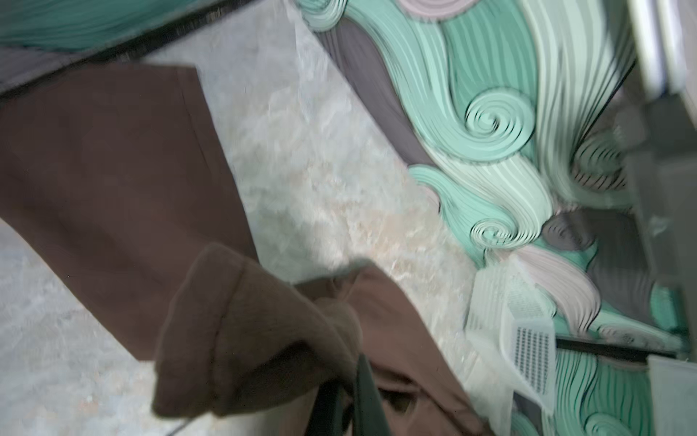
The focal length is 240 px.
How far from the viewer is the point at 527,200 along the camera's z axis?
550 mm

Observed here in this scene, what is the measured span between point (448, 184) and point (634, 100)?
30.9cm

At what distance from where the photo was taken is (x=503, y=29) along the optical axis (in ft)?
1.23

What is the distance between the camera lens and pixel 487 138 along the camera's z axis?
495 mm

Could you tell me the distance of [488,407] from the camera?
651 millimetres

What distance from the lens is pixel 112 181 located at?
0.826ft

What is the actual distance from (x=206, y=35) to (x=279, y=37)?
12.3cm

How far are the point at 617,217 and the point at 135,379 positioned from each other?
2.651ft

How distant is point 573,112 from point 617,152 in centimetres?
10.2

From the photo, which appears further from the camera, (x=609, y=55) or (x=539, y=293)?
(x=539, y=293)

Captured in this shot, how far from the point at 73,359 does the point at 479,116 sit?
648mm

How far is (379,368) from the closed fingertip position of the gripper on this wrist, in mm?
360

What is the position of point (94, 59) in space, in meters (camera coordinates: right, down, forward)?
(-0.308, -0.191, 0.302)

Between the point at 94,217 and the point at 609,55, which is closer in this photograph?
the point at 94,217

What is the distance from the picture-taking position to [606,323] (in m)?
0.68

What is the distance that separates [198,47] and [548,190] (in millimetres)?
676

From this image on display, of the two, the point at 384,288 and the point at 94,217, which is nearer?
the point at 94,217

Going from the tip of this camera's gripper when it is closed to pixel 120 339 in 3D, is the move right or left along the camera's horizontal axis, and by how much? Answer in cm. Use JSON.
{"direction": "left", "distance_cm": 21.8}

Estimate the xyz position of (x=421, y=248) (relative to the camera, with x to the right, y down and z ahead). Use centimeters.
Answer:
(18.5, 5.4, 57.8)

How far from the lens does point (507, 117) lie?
1.493 feet

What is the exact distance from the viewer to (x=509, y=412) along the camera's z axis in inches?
28.26

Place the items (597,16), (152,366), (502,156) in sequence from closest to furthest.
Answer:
1. (152,366)
2. (597,16)
3. (502,156)

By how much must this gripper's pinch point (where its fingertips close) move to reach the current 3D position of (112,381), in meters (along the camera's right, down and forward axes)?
(-0.220, 0.089, 0.139)

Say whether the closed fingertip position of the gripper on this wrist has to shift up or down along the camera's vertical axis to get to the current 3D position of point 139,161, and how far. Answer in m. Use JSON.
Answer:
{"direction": "up", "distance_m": 0.116}

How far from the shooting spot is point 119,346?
0.785 ft

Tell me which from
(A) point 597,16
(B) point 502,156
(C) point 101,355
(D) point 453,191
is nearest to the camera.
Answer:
(C) point 101,355

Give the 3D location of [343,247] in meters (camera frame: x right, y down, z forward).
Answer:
(0.000, 0.038, 0.432)
